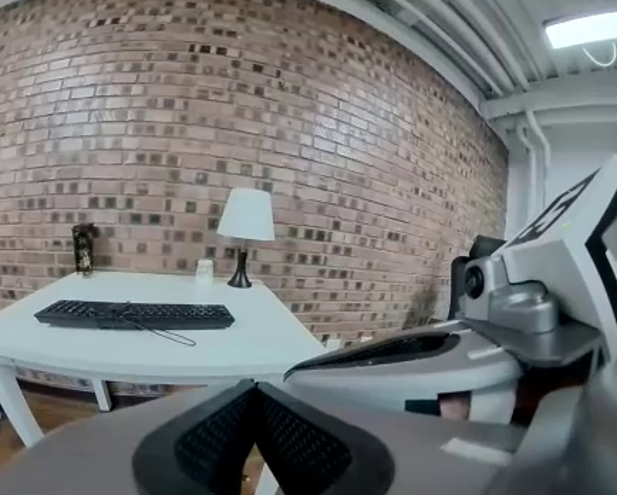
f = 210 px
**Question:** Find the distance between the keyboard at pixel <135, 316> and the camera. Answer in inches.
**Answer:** 13.0 inches

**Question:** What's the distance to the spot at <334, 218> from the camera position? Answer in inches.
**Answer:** 42.9 inches

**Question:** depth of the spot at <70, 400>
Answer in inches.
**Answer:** 19.9 inches

